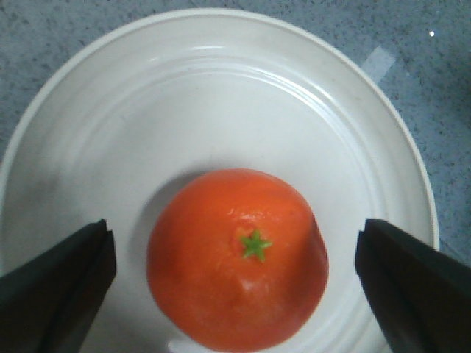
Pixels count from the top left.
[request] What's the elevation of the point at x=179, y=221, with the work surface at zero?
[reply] 1.9 inches
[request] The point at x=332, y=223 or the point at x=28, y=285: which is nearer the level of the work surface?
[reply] The point at x=332, y=223
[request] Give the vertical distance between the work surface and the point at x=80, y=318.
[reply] 3.2 inches
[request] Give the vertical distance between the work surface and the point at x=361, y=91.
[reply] 0.9 inches
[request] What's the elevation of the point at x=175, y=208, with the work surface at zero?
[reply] 1.7 inches
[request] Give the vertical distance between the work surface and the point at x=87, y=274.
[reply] 3.1 inches
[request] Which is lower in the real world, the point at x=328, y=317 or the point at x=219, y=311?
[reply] The point at x=328, y=317
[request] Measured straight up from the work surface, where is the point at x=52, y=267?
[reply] 3.6 inches
